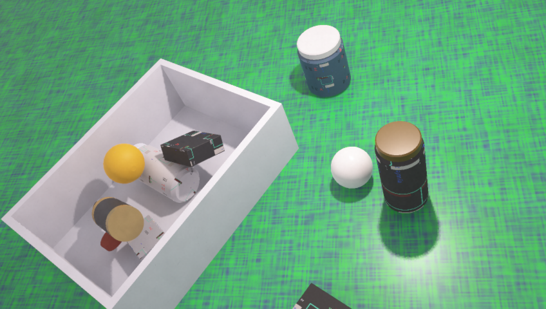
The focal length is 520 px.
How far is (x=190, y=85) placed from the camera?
981mm

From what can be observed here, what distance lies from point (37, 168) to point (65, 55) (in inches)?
14.42

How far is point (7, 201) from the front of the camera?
105.8 cm

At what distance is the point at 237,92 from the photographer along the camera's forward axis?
2.907 feet

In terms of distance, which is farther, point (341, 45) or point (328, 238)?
point (341, 45)

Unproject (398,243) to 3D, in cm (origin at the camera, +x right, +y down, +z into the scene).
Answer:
(18.7, 13.1, 77.2)

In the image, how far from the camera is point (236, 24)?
1.205 m

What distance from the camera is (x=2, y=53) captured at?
141.6cm

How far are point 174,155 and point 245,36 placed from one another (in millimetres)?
408

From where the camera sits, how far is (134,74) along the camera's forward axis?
3.923 ft

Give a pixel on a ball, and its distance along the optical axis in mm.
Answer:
[351, 167], 802 mm

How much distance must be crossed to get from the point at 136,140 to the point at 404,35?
56.5 centimetres

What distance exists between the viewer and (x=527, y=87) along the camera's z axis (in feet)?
2.874

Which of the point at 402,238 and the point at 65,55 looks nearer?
the point at 402,238

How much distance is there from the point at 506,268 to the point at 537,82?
348 mm

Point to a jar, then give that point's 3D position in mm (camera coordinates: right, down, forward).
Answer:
(402, 166), at (173, 16, 697)

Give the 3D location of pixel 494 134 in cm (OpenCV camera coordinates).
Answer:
(35.6, -3.2, 83.8)

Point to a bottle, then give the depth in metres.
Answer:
(118, 219), 0.763 metres

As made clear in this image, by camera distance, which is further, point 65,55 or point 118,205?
point 65,55

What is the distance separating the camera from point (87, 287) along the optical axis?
2.393 feet
